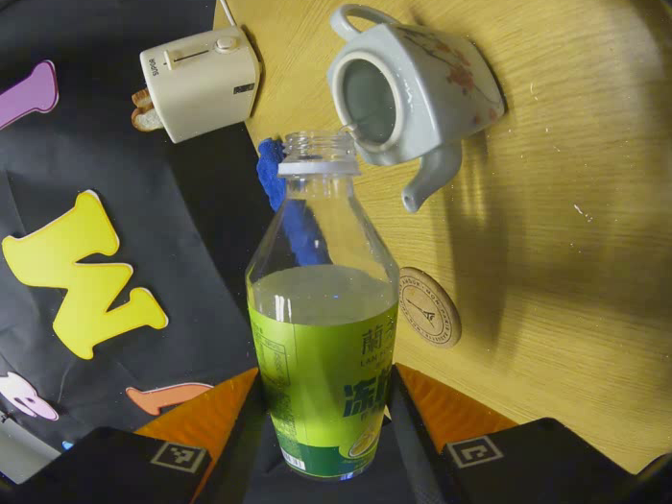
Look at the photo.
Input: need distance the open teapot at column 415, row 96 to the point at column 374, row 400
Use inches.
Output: approximately 5 in
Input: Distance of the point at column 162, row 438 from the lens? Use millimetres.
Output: approximately 71 mm
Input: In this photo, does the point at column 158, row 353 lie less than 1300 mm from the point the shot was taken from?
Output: yes
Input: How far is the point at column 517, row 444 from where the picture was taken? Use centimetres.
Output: approximately 6 cm
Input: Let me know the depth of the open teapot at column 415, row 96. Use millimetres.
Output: approximately 93 mm
